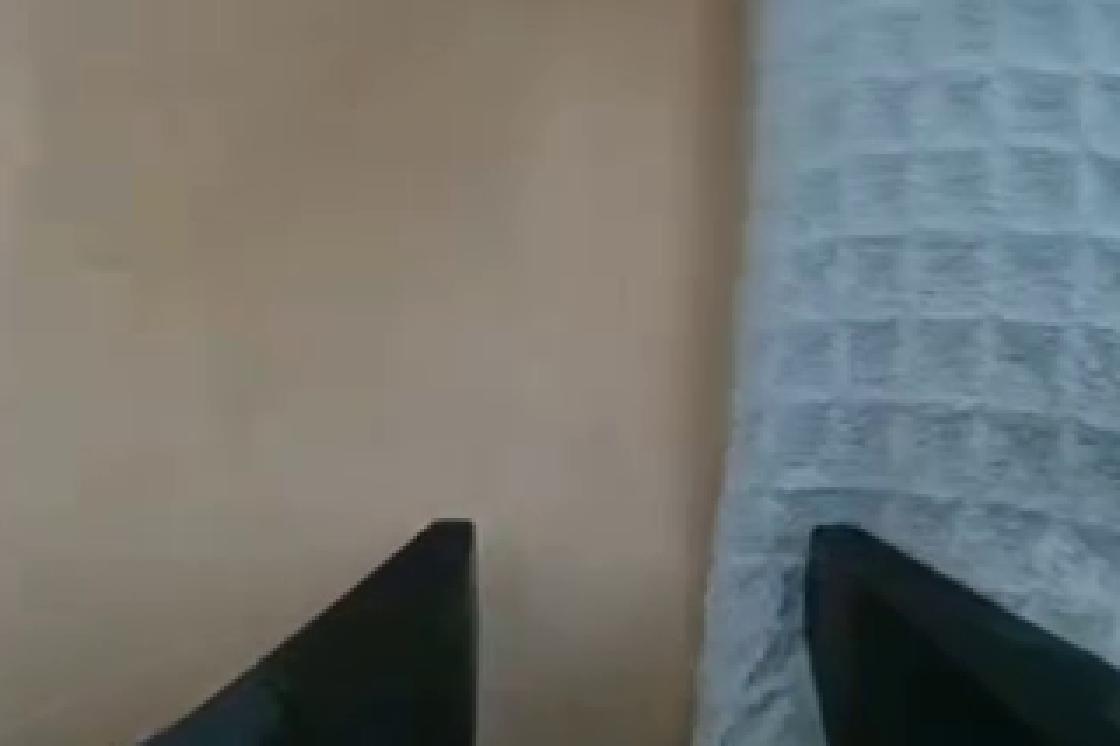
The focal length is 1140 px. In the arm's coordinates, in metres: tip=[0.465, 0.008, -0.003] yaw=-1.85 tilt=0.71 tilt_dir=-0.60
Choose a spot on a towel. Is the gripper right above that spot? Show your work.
Towel: at (1086, 299)
Going straight down, the gripper lands at: (613, 602)
Offset right in the image ≈ 0.041 m
Offset up in the image ≈ 0.028 m
Image right, in the arm's axes = (cos(yaw), sin(yaw)) = (cos(-1.85), sin(-1.85)) = (-0.276, -0.961)
Image up, in the arm's axes = (-sin(yaw), cos(yaw)) = (0.961, -0.276)
Move = offset right * image right + offset up * image up = 0.041 * (-0.276, -0.961) + 0.028 * (0.961, -0.276) = (0.016, -0.047) m
Target = tip + move = (0.465, 0.008) + (0.016, -0.047) = (0.481, -0.039) m
Length of the move = sqrt(0.016^2 + (-0.047)^2) = 0.050 m
Lined up (within 0.02 m)? 0.050 >= 0.02, so no
